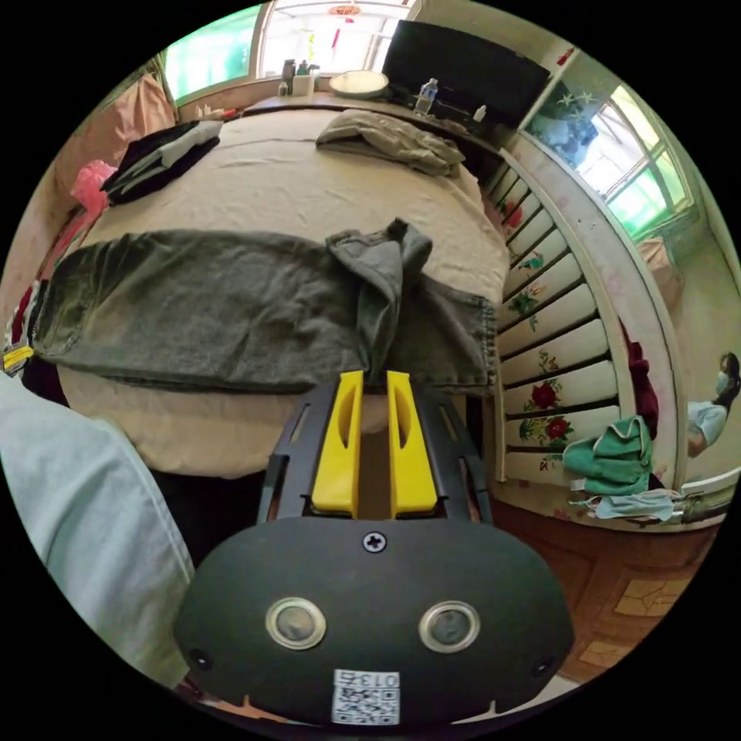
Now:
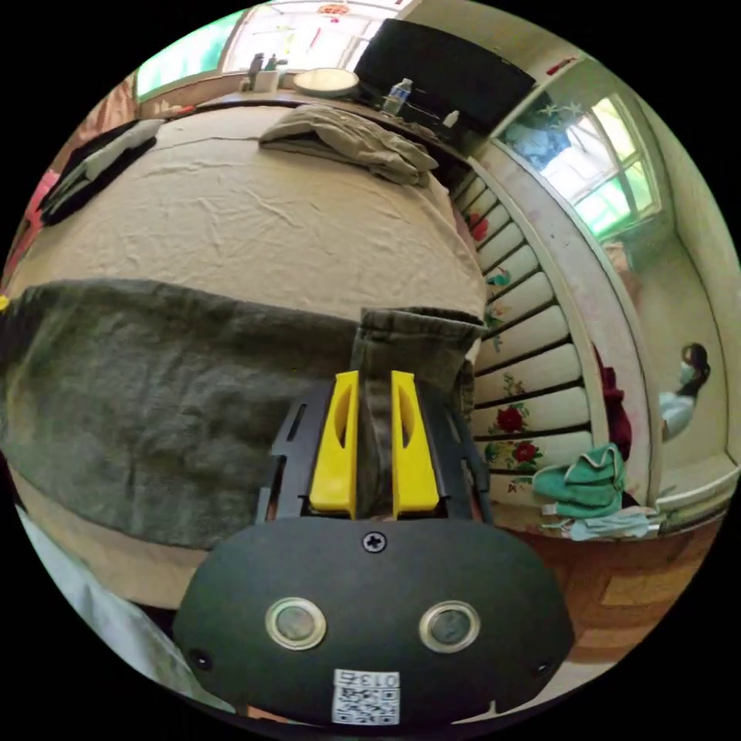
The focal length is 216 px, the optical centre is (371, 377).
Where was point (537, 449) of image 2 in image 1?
[568, 424]
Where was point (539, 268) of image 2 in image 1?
[568, 250]
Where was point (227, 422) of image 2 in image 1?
[310, 314]
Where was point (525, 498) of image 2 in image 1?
[555, 476]
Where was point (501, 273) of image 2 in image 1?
[535, 257]
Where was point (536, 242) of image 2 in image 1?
[564, 226]
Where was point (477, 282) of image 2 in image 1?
[501, 251]
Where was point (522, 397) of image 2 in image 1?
[556, 373]
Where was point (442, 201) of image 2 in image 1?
[472, 188]
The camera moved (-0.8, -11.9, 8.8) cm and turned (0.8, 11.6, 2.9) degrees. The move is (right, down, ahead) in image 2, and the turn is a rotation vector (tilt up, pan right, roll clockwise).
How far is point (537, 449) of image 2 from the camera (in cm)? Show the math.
Same point in image 1: (568, 424)
Lens distortion: too large to triangulate
Depth by eye ≈ 63.9 cm
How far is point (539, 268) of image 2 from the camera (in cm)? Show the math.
Same point in image 1: (568, 250)
Lens distortion: too large to triangulate
Depth by eye ≈ 62.6 cm
